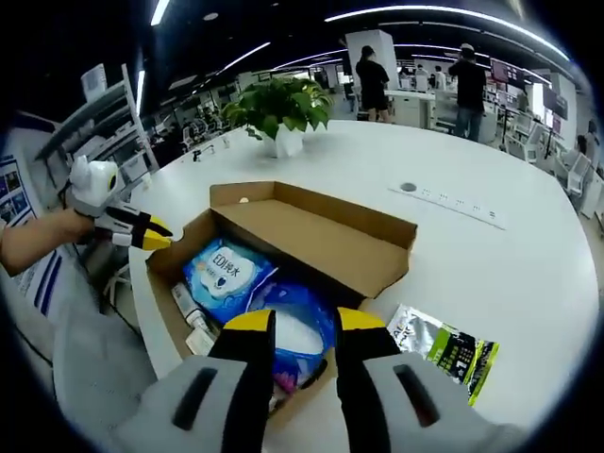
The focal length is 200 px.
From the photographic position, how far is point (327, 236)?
0.270 m

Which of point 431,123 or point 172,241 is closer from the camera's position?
point 172,241

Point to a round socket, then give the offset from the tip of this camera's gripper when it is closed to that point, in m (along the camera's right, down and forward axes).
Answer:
[409,187], offset (0.230, -0.137, 0.273)

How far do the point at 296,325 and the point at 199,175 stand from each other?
81.5cm

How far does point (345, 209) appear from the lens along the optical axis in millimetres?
320

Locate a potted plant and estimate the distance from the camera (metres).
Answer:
(279, 104), 0.529 metres

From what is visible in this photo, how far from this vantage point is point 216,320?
21.0cm

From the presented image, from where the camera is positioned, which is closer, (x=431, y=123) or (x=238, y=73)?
(x=431, y=123)

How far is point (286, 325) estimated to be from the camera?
187 mm

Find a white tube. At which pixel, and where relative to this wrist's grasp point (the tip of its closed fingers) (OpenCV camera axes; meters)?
(189, 307), offset (-0.174, 0.066, 0.106)

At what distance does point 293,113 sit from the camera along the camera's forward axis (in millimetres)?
548

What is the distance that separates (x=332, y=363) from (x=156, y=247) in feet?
0.931

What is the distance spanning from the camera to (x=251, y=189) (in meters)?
0.379

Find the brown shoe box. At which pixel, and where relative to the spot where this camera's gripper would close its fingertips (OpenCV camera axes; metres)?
(377, 274), offset (0.065, -0.004, 0.059)

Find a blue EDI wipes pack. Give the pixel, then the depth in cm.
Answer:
(226, 269), 26.3 cm

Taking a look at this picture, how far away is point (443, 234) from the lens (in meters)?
0.279

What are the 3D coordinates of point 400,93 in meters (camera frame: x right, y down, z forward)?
(1.474, -1.947, 2.259)

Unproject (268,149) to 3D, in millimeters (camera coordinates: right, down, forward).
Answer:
(-128, -276, 703)

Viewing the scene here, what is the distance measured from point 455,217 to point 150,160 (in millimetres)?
2494

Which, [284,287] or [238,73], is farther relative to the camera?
[238,73]

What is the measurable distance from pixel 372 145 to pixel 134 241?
71.2 cm

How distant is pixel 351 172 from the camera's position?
0.499 metres
